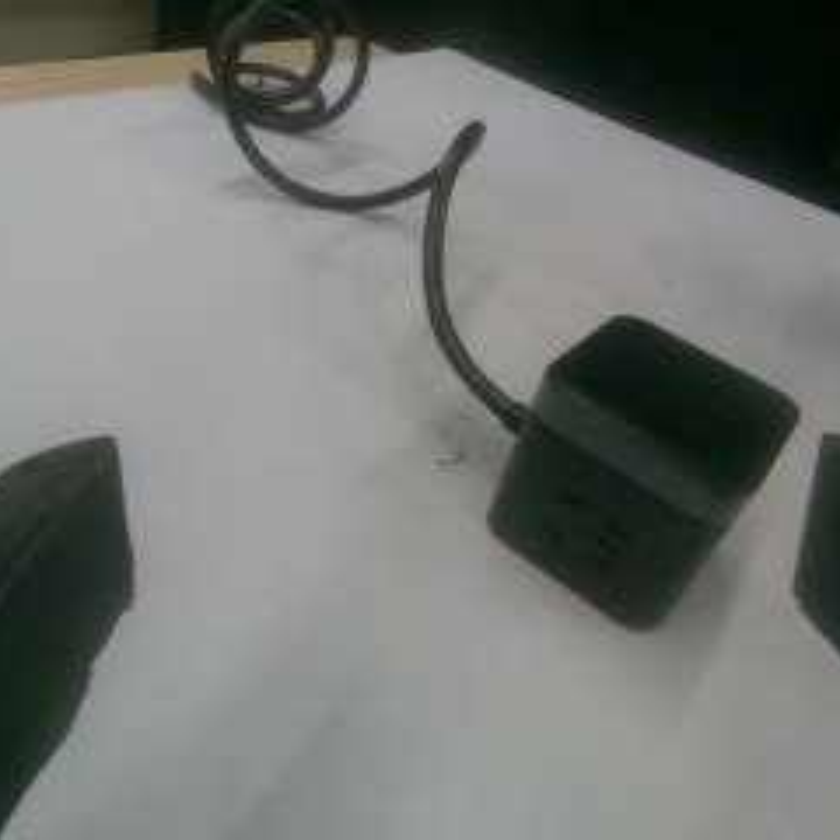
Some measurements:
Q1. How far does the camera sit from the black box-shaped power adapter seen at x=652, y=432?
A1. 18.6 cm

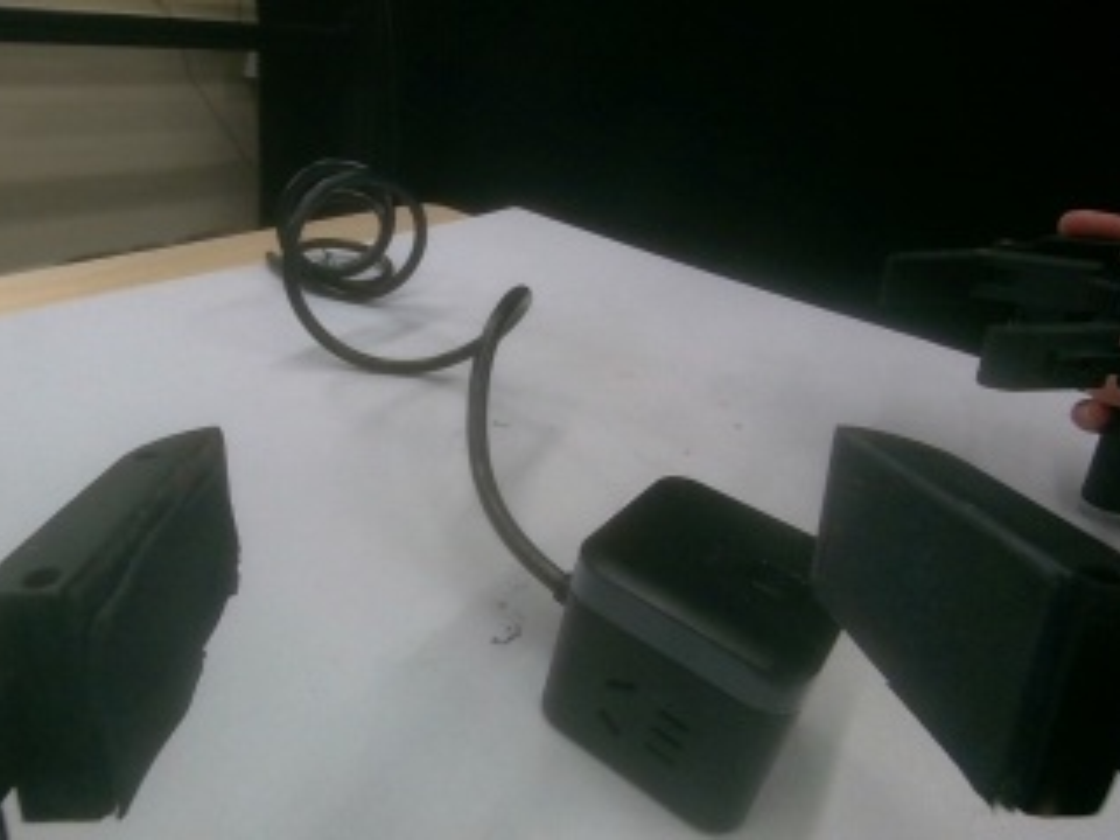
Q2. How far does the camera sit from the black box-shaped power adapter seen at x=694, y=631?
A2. 17.0 cm

